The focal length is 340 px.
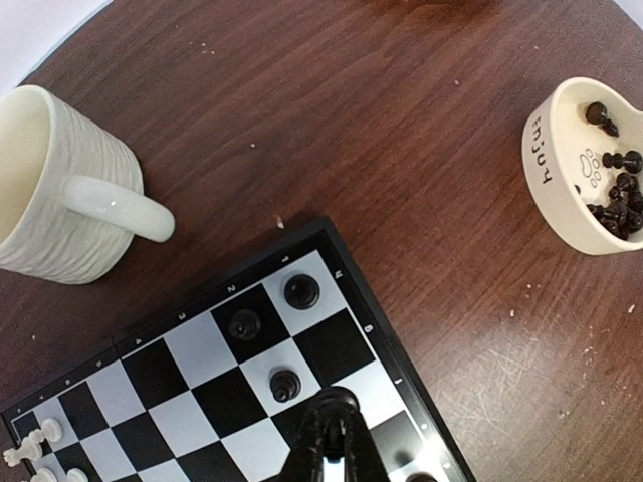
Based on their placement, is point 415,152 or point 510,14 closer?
point 415,152

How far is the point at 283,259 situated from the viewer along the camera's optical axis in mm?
171

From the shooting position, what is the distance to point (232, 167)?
194mm

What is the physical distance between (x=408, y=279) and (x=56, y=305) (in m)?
0.23

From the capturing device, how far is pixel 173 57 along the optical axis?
206mm

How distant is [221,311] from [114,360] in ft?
0.25

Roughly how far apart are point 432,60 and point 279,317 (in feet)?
0.67

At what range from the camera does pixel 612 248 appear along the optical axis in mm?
168

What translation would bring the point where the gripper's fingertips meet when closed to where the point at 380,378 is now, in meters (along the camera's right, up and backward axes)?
(0.024, -0.012, -0.071)

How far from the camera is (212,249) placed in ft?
0.61

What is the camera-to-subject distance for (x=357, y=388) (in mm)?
163

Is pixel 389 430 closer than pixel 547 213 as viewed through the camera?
Yes

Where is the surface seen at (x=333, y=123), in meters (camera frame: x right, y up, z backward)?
(0.002, 0.080, -0.201)

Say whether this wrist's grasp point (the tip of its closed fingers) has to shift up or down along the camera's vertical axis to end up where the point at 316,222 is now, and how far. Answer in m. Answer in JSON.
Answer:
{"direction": "up", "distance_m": 0.068}

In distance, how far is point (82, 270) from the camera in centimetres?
15.6

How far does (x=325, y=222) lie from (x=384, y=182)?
48 mm

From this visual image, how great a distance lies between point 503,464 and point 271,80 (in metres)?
0.30

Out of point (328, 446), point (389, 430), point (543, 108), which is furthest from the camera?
point (543, 108)

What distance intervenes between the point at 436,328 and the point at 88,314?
217mm

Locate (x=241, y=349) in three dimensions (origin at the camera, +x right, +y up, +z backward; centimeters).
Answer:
(-4.5, -5.0, -16.4)

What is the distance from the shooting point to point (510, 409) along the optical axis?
179mm

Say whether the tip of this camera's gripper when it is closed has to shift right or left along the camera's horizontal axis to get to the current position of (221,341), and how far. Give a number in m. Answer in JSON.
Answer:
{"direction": "left", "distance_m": 0.057}

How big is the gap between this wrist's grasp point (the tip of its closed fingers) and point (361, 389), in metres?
0.07

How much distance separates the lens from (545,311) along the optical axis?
0.620 feet

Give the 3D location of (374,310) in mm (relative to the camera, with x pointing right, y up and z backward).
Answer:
(22, -31, -170)

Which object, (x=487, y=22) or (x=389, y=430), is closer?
(x=389, y=430)

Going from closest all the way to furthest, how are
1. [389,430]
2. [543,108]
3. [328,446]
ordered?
[328,446] → [389,430] → [543,108]
